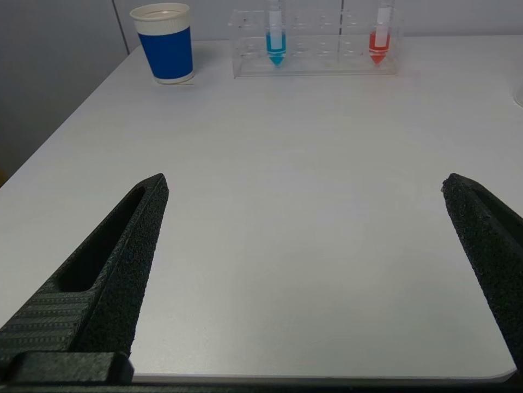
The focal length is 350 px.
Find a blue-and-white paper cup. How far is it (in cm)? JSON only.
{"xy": [162, 19], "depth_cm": 44.3}
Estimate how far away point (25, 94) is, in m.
0.751
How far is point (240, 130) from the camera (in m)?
0.402
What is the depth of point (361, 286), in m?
0.242
